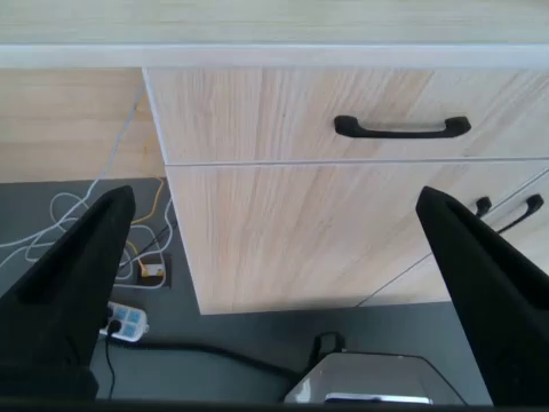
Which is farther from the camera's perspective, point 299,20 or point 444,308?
point 444,308

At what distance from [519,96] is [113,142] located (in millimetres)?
940

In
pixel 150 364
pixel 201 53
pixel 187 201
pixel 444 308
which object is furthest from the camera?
pixel 444 308

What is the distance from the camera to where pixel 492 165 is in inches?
18.18

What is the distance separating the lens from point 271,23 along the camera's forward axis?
0.924 ft

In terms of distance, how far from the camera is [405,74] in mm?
313

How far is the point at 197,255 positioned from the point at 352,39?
428 millimetres

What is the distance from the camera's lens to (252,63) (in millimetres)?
282

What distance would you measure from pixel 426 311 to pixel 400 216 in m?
0.71

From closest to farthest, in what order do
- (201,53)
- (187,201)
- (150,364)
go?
(201,53) < (187,201) < (150,364)

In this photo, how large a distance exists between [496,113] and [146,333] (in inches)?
37.22

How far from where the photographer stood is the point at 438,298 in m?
1.10

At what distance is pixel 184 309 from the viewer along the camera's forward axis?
1.05 meters

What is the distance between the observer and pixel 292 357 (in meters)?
1.04

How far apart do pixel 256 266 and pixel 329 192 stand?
27.2cm

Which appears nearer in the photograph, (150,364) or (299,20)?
(299,20)

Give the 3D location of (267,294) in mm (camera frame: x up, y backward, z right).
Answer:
(-206, -888, -19)

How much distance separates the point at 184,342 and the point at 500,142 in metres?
0.88

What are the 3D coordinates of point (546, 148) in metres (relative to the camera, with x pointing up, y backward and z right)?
(0.064, -0.443, 0.298)

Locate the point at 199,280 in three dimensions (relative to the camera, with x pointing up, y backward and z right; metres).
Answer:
(-0.146, -0.738, -0.147)

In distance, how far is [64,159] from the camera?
1063 millimetres

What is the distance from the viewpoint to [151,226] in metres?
1.12

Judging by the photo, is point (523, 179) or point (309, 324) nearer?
point (523, 179)
